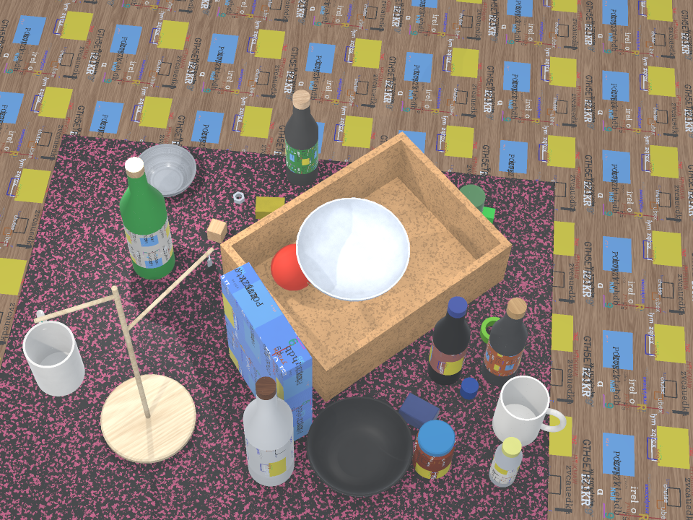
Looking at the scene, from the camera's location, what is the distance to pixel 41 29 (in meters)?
3.491

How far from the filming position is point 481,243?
2271mm

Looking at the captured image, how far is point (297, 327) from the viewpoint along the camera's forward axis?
2112 mm

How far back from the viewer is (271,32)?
11.497ft

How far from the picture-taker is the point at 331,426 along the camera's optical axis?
213.0cm

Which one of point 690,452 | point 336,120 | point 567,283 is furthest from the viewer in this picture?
point 336,120

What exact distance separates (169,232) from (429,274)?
470 millimetres

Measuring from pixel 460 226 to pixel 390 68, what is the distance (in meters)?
1.239

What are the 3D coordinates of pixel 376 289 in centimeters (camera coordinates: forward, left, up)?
(221.0, -5.2, -5.0)

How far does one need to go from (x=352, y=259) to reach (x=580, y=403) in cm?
94.3

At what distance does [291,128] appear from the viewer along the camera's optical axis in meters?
2.273

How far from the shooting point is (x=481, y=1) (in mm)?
3581

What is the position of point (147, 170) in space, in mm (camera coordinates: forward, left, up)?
(2396, 371, 168)

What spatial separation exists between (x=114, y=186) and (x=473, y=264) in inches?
27.40

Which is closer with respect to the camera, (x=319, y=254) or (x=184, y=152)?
(x=319, y=254)

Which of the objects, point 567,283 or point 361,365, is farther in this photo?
point 567,283

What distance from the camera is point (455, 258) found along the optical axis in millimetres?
2325
